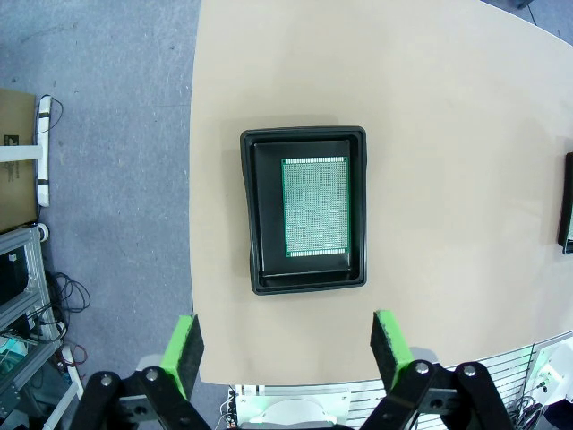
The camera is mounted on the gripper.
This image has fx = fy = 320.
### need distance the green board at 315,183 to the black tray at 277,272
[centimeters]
12.0 centimeters.

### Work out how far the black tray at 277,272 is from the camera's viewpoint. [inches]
15.7 inches.

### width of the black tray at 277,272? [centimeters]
13.1 centimeters.

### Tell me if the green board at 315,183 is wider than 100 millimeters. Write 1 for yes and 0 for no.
0

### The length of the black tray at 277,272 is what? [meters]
0.190 meters.

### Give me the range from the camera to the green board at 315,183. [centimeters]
38.1 centimeters.

